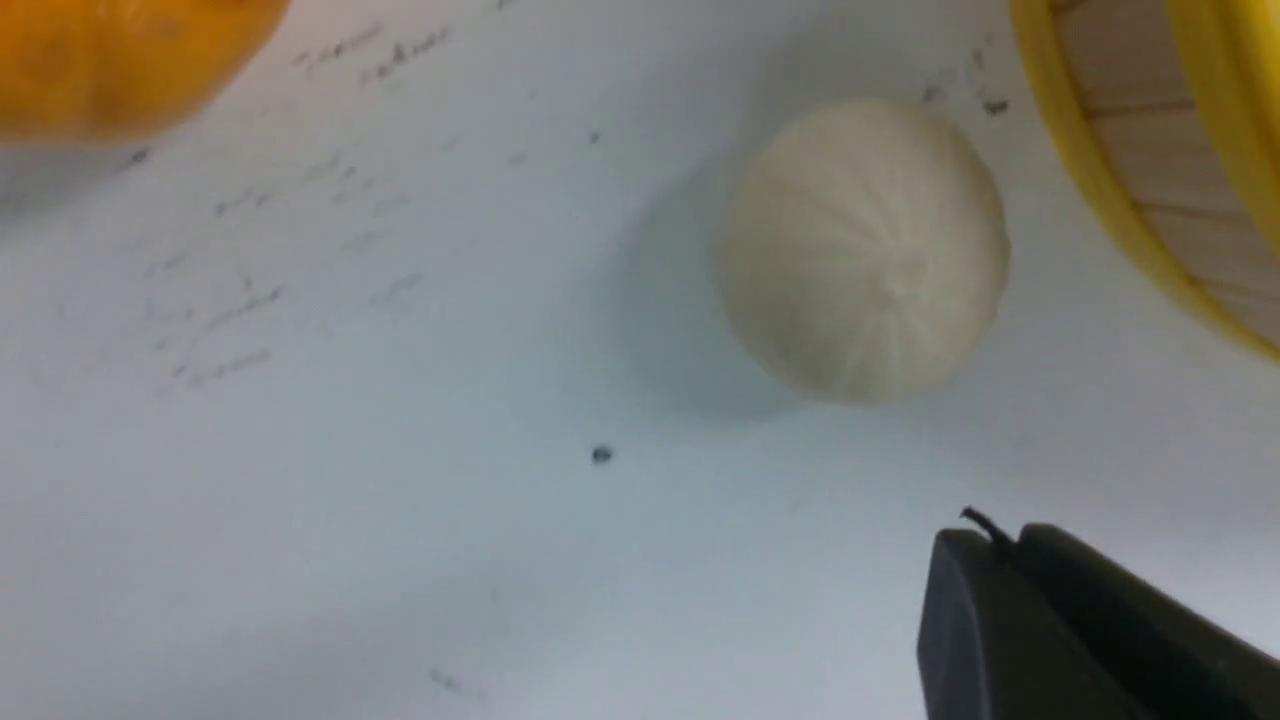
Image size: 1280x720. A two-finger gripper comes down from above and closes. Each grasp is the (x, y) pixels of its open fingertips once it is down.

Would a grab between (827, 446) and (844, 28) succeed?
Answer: Yes

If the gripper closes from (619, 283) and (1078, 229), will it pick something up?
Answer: No

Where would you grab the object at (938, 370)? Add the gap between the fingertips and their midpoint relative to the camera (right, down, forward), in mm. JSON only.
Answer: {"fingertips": [[796, 42], [872, 435]], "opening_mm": 77, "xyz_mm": [37, -24, 174]}

